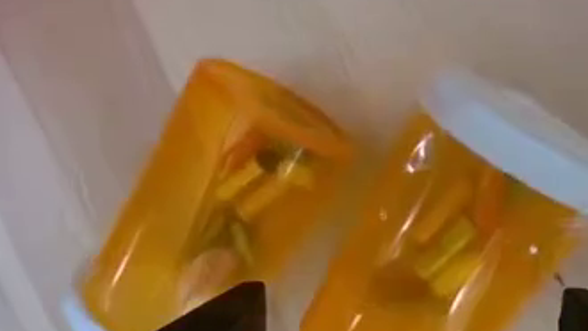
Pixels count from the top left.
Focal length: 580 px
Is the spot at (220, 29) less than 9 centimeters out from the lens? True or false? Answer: false
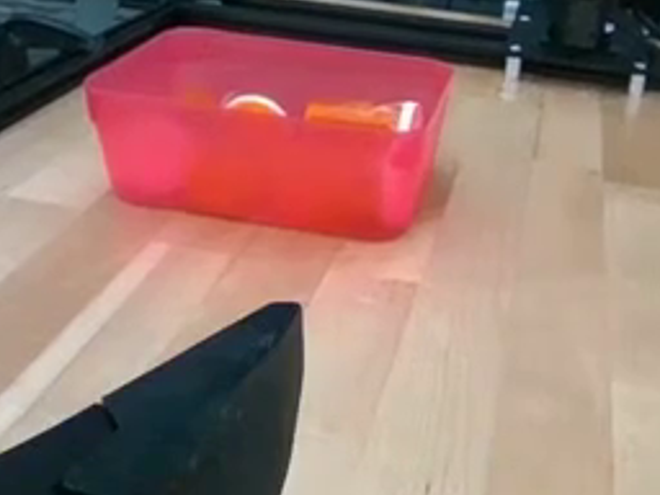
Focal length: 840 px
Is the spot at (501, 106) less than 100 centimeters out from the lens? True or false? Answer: true
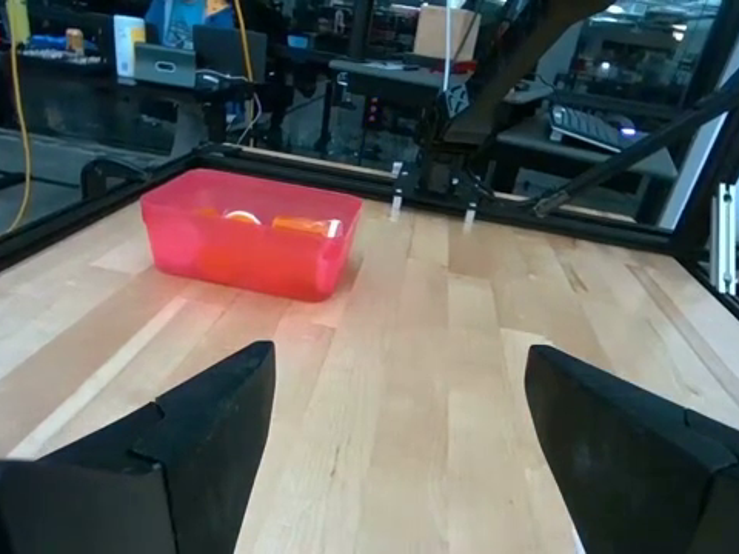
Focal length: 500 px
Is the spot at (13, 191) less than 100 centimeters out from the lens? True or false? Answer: false
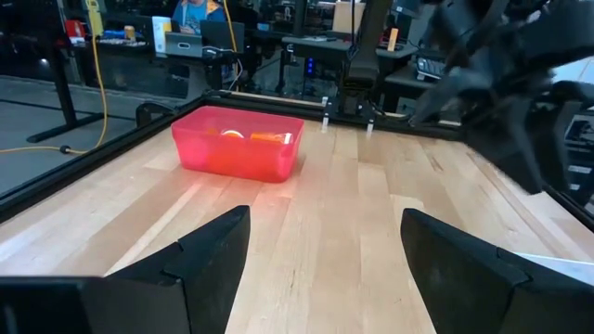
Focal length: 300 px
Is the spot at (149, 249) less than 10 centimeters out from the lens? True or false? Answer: false
